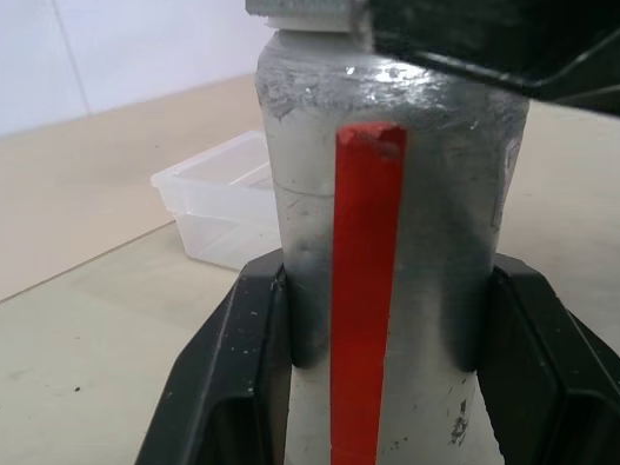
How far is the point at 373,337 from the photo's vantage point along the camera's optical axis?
0.073 metres

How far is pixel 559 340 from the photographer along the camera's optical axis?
6.5 cm

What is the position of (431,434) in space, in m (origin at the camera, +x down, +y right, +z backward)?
(0.039, 0.023, -0.087)

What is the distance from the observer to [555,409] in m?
0.060

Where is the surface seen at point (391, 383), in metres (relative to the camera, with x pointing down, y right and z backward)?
(0.026, 0.014, -0.078)

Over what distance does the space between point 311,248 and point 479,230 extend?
2.6 cm

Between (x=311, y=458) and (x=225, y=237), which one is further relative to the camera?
(x=225, y=237)

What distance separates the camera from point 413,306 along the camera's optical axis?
7.1cm

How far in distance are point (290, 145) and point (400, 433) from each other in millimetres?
56

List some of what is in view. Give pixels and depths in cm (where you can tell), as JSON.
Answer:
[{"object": "silvery-grey jar", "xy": [381, 293], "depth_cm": 7.0}, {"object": "clear box", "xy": [218, 196]}]

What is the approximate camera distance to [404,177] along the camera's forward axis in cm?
6.3

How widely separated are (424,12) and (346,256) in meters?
0.034

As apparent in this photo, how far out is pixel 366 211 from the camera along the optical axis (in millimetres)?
65

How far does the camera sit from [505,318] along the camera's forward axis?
0.247 ft

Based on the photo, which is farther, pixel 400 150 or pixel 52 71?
pixel 52 71

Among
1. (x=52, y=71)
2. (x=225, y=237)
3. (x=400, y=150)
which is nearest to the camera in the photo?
(x=400, y=150)

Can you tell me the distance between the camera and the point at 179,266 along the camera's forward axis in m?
0.252
